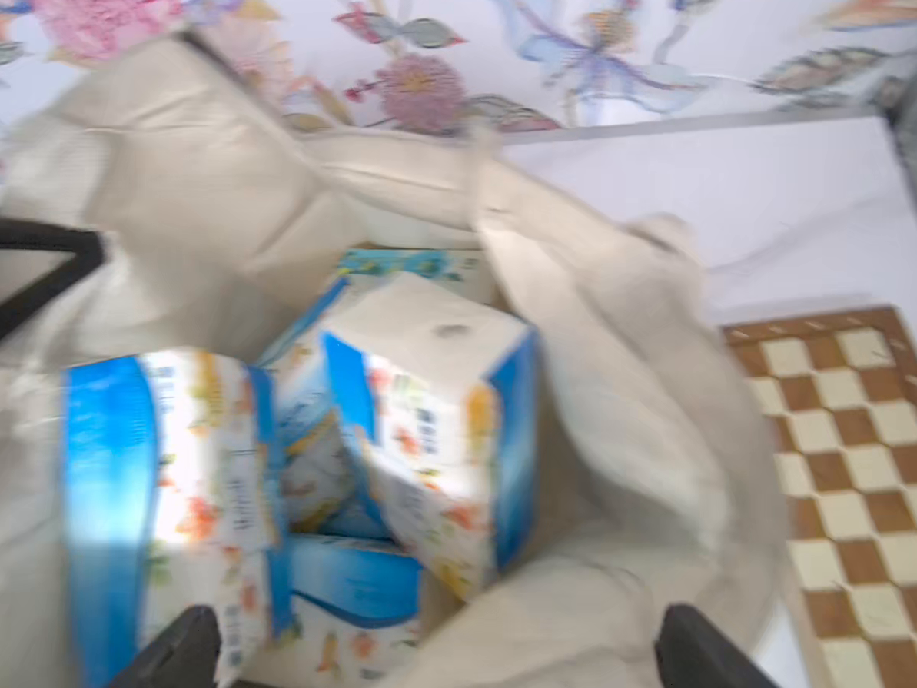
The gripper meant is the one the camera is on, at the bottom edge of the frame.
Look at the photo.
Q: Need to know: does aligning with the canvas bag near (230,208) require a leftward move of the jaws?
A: Yes.
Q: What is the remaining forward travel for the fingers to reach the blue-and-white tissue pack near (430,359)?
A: 0.132 m.
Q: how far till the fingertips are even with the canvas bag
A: Roughly 0.228 m ahead of the tips.
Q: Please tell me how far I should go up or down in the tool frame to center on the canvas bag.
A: It's 0.022 m up.
